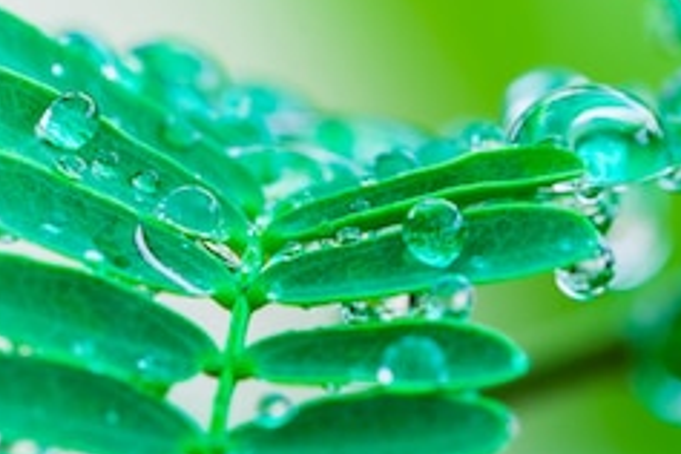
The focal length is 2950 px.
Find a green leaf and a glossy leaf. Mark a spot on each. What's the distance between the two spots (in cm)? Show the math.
Green leaf: at (409, 271), depth ≈ 11.0 cm
Glossy leaf: at (67, 219), depth ≈ 10.7 cm
Offset across the image ≈ 1.2 cm
Depth offset = 11.0 − 10.7 = 0.3 cm
Total distance = √(offset across the image² + depth offset²) = √(1.2² + 0.3²) = 1.2 cm
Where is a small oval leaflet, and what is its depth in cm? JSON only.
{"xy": [70, 317], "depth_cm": 10.7}
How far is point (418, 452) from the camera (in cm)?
10.7
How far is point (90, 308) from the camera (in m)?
0.107
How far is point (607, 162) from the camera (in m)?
0.117
